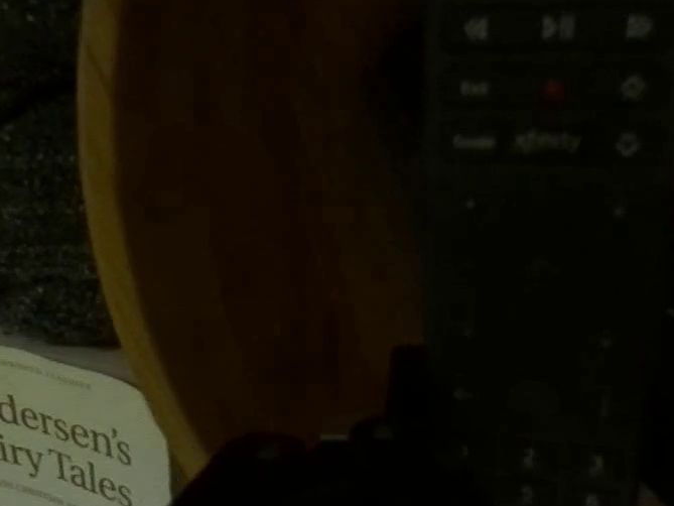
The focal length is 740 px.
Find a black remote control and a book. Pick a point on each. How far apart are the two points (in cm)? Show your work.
Black remote control: pixel (559, 24), depth ≈ 11.7 cm
Book: pixel (30, 429), depth ≈ 25.5 cm
Gap in the image plane ≈ 17.5 cm
Depth gap = 25.5 - 11.7 = 13.8 cm
Straight-line distance = √(gap in the image plane² + depth gap²) = √(17.5² + 13.8²) = 22.3 cm
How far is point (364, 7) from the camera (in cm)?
22.1
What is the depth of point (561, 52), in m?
0.119
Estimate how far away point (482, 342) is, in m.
0.143
